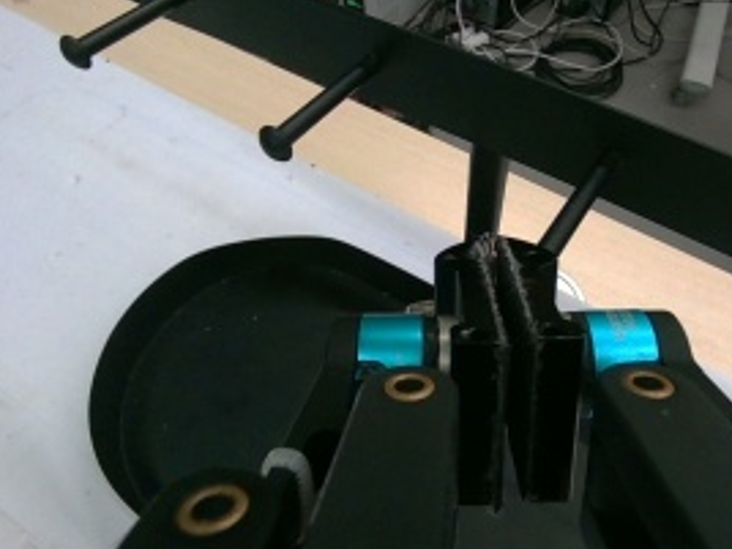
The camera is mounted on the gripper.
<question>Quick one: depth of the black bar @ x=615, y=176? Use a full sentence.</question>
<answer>Relative to the camera, the black bar @ x=615, y=176 sits at a depth of 5.2 inches.</answer>
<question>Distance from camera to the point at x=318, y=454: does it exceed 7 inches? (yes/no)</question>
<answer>no</answer>
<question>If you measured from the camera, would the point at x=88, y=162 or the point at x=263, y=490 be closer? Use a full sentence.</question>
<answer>Depth-wise, of the point at x=88, y=162 and the point at x=263, y=490, the nearer is the point at x=263, y=490.</answer>
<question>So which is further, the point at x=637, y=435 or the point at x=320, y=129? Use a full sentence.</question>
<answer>Comparing the point at x=320, y=129 and the point at x=637, y=435, the more distant object is the point at x=320, y=129.</answer>
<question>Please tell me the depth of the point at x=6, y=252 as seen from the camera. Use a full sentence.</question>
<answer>The camera is separated from the point at x=6, y=252 by 14.2 inches.</answer>
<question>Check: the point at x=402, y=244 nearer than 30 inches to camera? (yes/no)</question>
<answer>yes</answer>
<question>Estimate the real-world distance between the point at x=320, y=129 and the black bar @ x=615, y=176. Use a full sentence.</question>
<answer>A string stretched from the point at x=320, y=129 to the black bar @ x=615, y=176 would measure 12.3 inches.</answer>
